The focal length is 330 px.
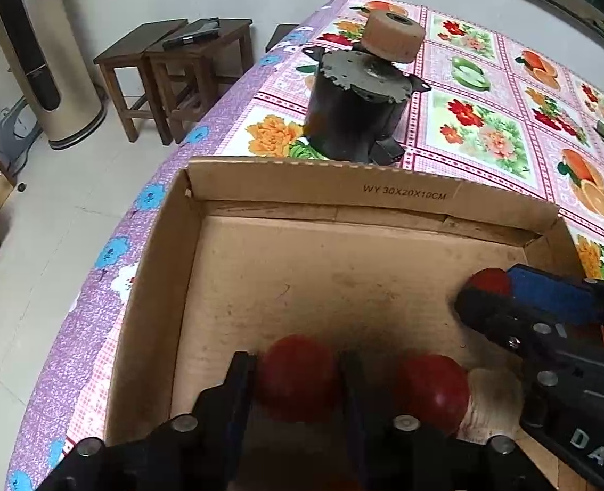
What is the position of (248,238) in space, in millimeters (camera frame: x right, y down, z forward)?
(-26, -3, 159)

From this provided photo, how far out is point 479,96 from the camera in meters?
0.274

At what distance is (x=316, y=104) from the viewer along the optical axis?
0.600 feet

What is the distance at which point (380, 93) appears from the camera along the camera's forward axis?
16.1cm

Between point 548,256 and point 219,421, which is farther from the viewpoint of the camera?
point 548,256

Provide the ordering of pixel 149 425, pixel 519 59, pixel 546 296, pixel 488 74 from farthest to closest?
pixel 519 59
pixel 488 74
pixel 546 296
pixel 149 425

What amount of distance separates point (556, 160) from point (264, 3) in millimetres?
1242

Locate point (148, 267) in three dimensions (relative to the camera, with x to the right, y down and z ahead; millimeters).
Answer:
(-56, 7, 110)

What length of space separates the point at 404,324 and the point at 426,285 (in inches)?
0.96

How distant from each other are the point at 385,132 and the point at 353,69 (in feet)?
0.138

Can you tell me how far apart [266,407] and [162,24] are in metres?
1.550

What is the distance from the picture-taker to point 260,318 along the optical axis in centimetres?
13.8

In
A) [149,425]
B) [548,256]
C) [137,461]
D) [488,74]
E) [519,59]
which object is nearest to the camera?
[137,461]

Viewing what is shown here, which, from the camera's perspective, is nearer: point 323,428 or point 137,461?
point 137,461

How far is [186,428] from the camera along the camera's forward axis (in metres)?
0.070

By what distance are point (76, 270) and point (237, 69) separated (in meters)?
1.061

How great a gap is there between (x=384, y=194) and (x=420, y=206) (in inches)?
0.81

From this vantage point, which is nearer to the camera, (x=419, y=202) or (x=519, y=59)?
(x=419, y=202)

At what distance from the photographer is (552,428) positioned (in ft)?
0.177

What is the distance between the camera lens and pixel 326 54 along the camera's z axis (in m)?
0.175

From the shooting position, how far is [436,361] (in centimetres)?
10.7

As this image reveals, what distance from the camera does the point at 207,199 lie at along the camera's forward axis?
0.150 metres

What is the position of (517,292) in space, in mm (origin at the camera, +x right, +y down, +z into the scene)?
(109, 21, 139)
